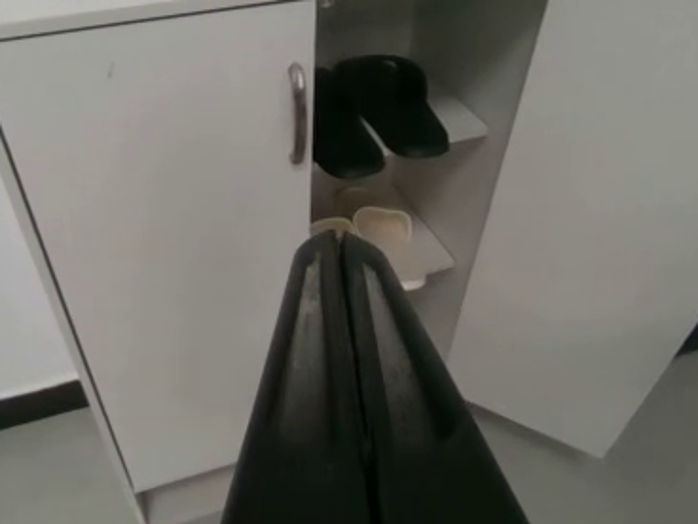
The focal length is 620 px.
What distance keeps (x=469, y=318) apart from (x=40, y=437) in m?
0.762

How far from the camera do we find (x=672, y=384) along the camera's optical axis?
4.185 feet

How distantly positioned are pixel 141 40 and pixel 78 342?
305 millimetres

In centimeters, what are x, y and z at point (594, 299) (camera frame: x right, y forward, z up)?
(29.8, 79.1, -4.6)

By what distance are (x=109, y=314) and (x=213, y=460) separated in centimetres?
34.8

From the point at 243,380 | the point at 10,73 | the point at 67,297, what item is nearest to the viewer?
the point at 10,73

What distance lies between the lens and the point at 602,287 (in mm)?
777

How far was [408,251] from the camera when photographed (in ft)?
3.050

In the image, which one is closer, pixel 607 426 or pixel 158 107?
pixel 158 107

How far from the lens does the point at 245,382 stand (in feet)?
2.503

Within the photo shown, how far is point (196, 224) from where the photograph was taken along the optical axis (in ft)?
1.866

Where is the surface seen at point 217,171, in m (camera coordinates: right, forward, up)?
(-0.117, 0.541, 0.079)

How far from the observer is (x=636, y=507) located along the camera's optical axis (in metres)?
1.108

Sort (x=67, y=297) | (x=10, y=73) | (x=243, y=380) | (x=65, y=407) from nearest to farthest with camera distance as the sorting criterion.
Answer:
(x=10, y=73), (x=67, y=297), (x=243, y=380), (x=65, y=407)

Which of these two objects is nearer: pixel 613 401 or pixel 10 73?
pixel 10 73

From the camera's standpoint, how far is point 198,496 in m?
0.979

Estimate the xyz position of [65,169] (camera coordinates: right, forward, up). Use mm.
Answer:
(-224, 470, 73)

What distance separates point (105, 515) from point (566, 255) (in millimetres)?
804

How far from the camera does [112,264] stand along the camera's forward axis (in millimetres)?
552

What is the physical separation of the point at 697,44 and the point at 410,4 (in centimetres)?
40.0

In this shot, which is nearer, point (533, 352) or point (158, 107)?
point (158, 107)

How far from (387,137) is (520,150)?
0.148m

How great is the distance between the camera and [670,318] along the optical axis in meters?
0.763
